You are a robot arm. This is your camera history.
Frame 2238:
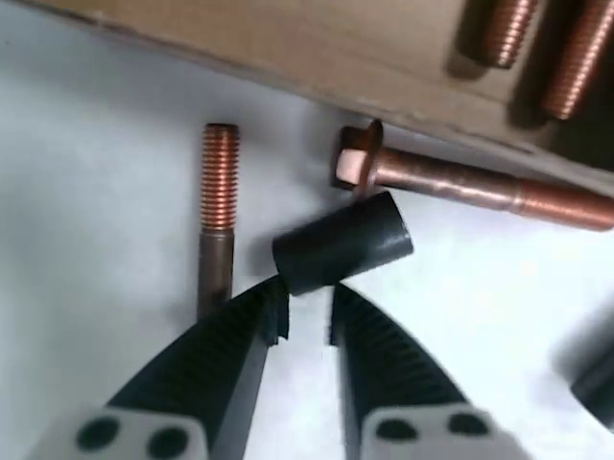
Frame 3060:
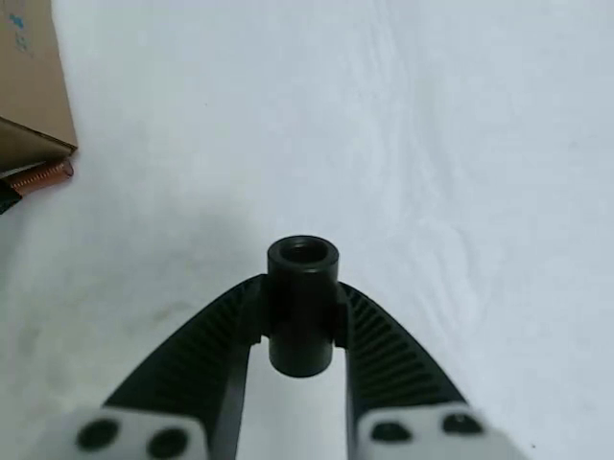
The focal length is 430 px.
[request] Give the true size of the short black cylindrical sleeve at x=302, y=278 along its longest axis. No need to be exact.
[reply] Roughly 4cm at its longest.
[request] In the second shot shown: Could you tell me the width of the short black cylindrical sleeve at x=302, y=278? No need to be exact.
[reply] It's about 2cm across.
